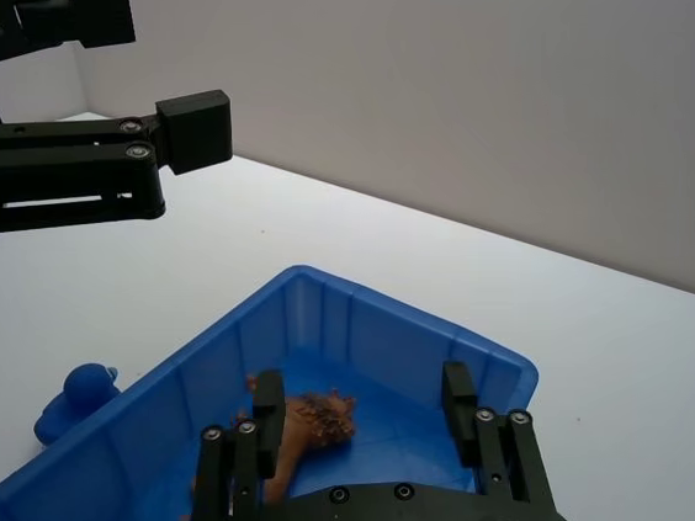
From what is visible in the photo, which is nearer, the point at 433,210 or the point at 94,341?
the point at 94,341

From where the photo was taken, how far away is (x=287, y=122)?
60.6 centimetres

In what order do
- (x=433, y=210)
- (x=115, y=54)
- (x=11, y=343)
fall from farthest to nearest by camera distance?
(x=115, y=54), (x=433, y=210), (x=11, y=343)

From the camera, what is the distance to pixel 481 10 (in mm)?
442

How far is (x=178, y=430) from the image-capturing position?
28.3 cm

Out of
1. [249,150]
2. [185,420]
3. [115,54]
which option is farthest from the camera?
[115,54]

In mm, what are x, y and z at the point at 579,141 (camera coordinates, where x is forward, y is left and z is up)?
(453, -218, 113)

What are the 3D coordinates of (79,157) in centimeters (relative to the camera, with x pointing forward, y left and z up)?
(10.7, 5.9, 2.3)

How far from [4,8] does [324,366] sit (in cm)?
27.9

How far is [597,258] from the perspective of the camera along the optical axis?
1.630ft

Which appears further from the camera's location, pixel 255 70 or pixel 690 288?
pixel 255 70

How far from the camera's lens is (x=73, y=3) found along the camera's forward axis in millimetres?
158

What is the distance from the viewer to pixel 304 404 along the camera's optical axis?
0.297 m

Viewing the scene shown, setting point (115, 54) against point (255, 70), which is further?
point (115, 54)

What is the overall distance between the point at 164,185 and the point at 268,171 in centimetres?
12.8

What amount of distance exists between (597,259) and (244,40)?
0.471 m

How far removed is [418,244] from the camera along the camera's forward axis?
50.7 cm

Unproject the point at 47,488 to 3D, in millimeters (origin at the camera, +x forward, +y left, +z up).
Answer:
(218, 136, -103)

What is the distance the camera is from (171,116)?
0.122 metres

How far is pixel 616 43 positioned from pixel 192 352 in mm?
413

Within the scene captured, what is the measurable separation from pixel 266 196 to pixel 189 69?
0.226 meters

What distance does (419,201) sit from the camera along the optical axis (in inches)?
22.31

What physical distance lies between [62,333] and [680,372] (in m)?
0.494
